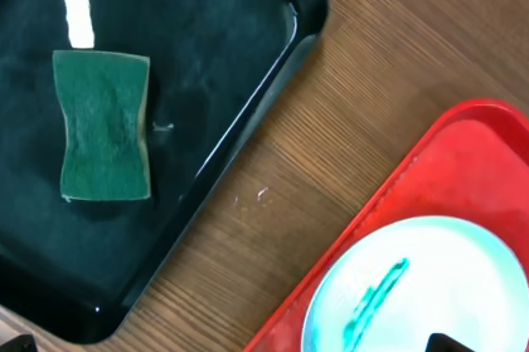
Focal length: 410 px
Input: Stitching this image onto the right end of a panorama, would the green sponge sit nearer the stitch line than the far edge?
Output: yes
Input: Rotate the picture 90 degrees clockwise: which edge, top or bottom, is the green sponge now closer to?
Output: top
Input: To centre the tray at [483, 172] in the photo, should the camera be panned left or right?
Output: right
